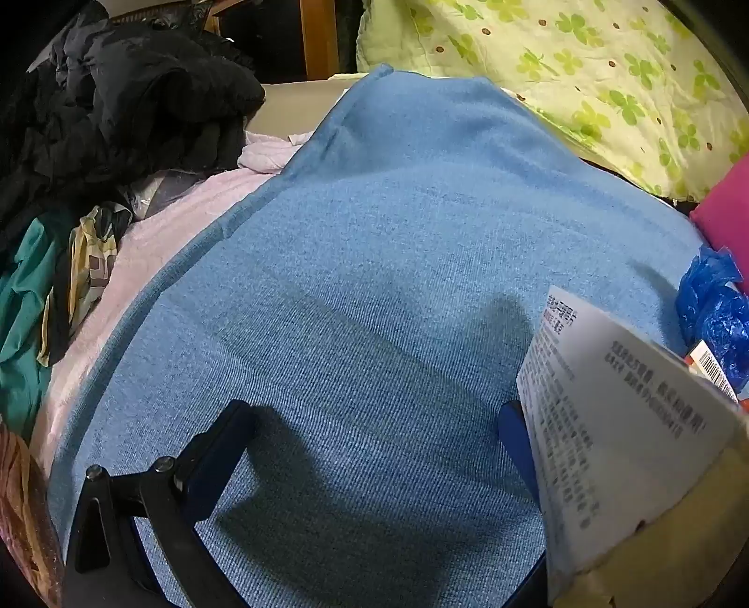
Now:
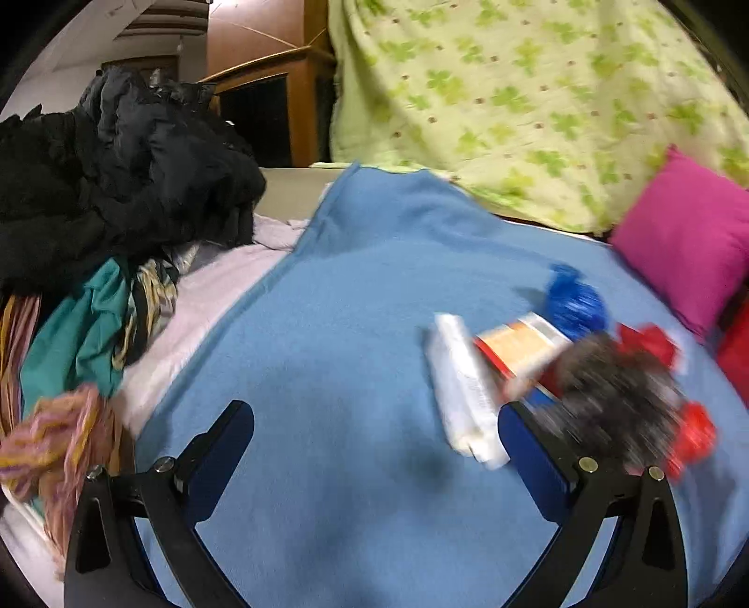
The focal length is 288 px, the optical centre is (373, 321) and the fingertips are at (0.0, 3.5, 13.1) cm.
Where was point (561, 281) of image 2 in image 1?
[713, 282]
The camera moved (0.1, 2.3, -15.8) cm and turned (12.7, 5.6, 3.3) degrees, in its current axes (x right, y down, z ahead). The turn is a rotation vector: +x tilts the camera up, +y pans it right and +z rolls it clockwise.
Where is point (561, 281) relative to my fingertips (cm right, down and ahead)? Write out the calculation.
In image 1: (713, 282)
Lens distortion: too large to triangulate
Depth ≈ 25.4 cm
Right of the camera ≈ 19.7 cm
Down from the camera ≈ -4.2 cm
Offset = (right, down, depth) − fingertips = (19.7, -4.2, 25.4) − (0.0, 3.5, 13.1) = (19.7, -7.7, 12.3) cm
Between the fingers? no
